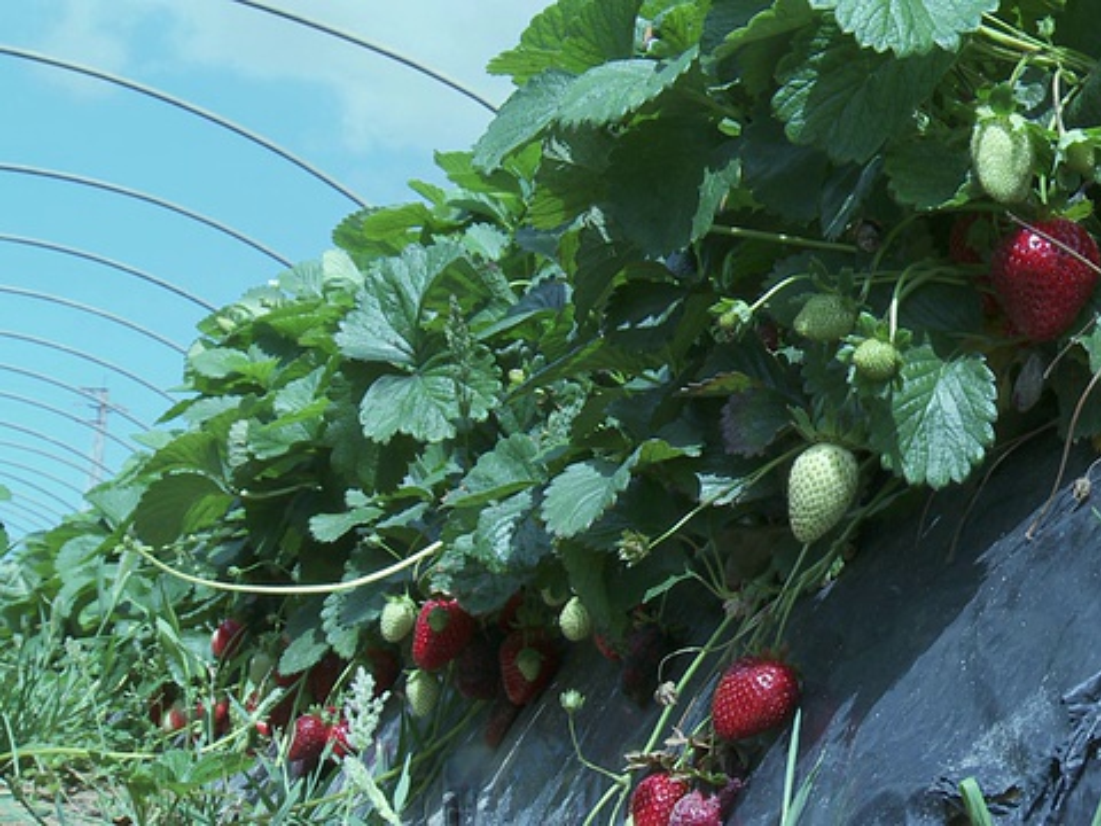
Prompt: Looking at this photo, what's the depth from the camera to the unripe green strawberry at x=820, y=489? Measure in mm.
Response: The unripe green strawberry at x=820, y=489 sits about 904 millimeters away.

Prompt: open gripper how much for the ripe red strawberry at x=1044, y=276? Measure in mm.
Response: roughly 36 millimeters

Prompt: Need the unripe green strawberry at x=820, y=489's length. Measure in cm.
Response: Around 3.7 centimeters long.

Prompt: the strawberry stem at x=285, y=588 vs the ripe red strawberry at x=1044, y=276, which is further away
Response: The strawberry stem is the farther one.

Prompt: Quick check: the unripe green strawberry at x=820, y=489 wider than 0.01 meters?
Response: Yep.

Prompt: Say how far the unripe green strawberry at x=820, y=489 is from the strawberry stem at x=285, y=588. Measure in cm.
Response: Somewhere around 51.3 centimeters.

